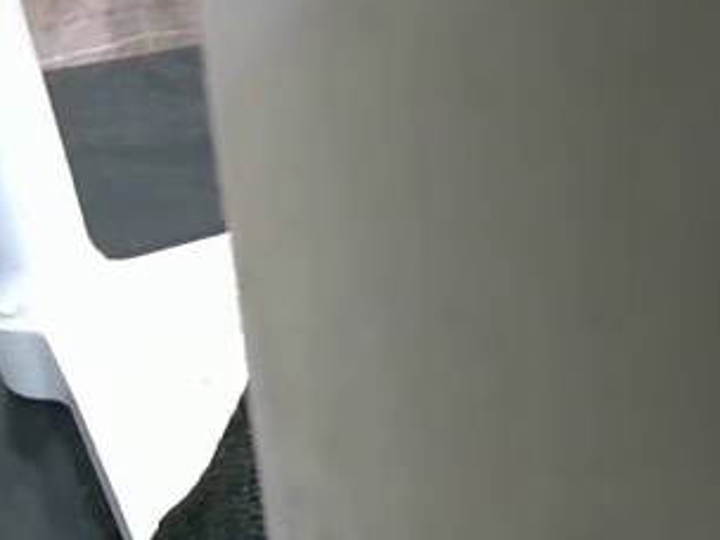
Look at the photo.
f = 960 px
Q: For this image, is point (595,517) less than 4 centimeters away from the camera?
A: Nope
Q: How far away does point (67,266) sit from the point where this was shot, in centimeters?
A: 39.4 centimeters
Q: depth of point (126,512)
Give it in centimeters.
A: 30.6 centimeters
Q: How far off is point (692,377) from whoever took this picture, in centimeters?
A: 5.0 centimeters
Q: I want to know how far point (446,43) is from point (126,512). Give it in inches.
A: 11.1 inches
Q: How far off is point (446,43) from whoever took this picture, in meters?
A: 0.048 meters
